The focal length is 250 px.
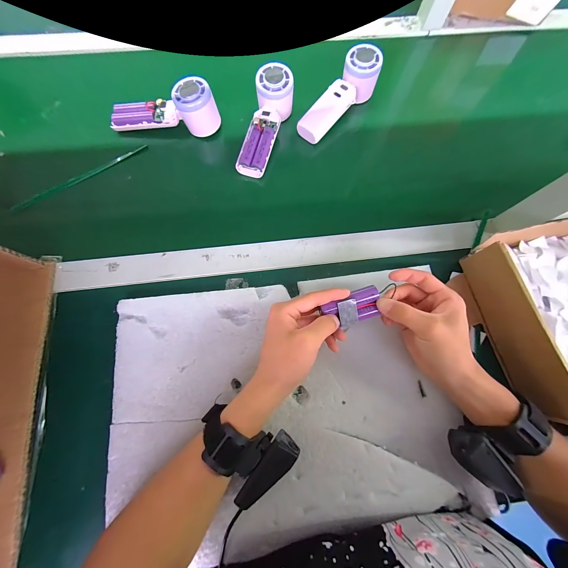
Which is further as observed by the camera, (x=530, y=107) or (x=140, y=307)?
(x=530, y=107)

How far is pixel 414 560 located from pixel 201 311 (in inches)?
11.63

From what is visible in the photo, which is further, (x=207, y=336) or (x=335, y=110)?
(x=335, y=110)

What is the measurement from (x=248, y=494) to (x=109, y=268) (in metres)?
0.312

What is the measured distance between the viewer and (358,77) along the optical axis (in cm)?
38.3

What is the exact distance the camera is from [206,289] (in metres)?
0.329

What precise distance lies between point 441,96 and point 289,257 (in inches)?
24.45

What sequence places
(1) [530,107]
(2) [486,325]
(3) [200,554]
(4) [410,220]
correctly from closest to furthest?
(3) [200,554]
(2) [486,325]
(4) [410,220]
(1) [530,107]

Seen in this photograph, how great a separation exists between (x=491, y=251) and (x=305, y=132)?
0.306 metres

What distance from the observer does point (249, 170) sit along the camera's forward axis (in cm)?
36.9

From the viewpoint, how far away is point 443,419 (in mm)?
281

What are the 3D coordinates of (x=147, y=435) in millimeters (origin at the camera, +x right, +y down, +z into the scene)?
(-147, 164, 265)

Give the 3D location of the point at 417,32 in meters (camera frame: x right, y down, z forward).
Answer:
(0.257, -0.482, 0.471)

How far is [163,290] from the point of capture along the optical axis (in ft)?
1.070

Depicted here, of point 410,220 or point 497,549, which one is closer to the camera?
point 497,549

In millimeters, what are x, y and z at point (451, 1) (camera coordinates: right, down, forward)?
(296, -502, 435)

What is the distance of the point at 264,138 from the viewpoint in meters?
0.367

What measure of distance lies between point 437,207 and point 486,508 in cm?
40.1

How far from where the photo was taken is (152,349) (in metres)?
0.293

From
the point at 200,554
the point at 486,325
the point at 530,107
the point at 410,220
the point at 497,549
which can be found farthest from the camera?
the point at 530,107

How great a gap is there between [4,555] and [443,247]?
59.8 centimetres

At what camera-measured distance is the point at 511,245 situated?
12.35 inches

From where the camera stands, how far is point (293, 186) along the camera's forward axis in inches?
18.87
